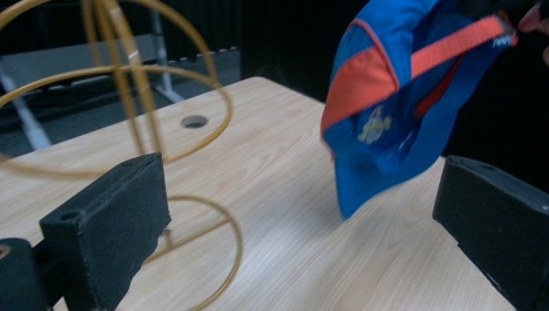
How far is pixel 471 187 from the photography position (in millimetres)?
79

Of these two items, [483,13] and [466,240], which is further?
[483,13]

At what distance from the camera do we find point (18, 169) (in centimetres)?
39.9

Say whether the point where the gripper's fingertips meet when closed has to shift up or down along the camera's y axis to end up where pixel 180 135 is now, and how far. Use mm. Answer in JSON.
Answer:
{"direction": "up", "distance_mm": 41}

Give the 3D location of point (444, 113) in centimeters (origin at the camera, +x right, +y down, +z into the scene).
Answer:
(15.1, -3.7, 24.5)

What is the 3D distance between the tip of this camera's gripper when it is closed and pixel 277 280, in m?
0.220

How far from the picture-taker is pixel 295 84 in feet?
5.911

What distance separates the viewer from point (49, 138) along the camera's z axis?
4.718 ft

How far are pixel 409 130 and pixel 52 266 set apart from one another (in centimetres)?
27.0

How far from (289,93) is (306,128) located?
145 mm

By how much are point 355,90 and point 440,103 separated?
0.304 ft

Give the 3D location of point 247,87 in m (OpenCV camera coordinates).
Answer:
(-0.059, -0.159, 0.659)

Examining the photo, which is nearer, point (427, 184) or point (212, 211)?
point (212, 211)

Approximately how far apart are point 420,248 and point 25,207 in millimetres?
489

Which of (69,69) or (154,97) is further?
(154,97)

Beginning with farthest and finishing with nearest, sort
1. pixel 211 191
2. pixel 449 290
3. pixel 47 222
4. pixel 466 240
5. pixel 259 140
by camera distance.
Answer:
pixel 259 140
pixel 211 191
pixel 449 290
pixel 466 240
pixel 47 222

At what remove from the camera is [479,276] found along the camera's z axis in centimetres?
31.1

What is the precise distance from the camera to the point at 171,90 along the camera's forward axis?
1.930 meters

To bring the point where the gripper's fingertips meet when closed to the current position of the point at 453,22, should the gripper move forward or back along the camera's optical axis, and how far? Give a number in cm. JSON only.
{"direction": "forward", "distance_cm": 9.3}

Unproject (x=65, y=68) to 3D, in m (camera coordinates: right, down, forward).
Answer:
(-1.076, -0.452, 1.439)

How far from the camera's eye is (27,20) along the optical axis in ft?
4.403

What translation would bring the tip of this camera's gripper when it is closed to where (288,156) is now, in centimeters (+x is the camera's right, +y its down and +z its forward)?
(1.4, -0.5, 35.2)

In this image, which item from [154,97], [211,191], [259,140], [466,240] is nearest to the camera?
[466,240]

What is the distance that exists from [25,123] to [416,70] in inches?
71.12

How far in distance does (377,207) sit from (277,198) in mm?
137

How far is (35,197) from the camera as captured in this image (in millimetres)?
361

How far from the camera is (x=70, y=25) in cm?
147.6
